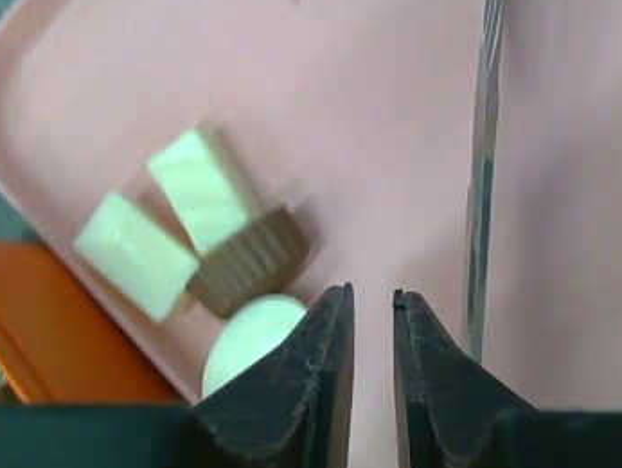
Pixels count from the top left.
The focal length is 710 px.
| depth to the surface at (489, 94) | 19.1 centimeters |
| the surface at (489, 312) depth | 18.8 centimeters |
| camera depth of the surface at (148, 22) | 22.5 centimeters |
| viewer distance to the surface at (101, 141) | 22.8 centimeters |
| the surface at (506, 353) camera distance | 18.6 centimeters |
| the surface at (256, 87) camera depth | 21.3 centimeters |
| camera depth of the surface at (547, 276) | 18.4 centimeters |
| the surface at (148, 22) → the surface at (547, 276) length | 14.4 centimeters |
